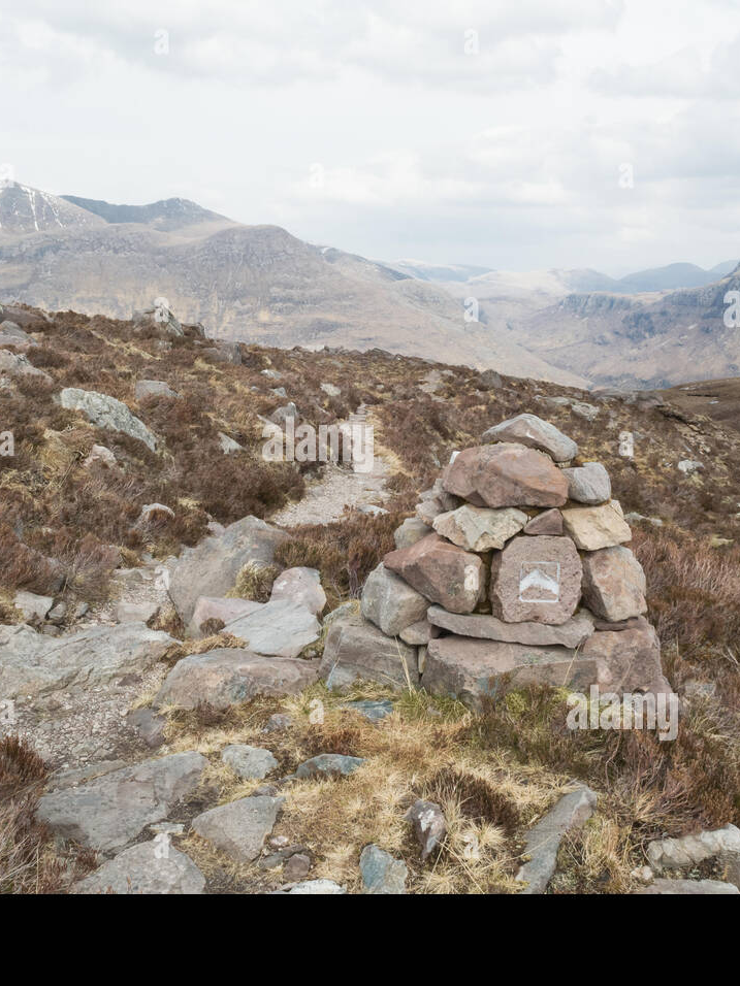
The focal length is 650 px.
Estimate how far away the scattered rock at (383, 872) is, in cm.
403.1
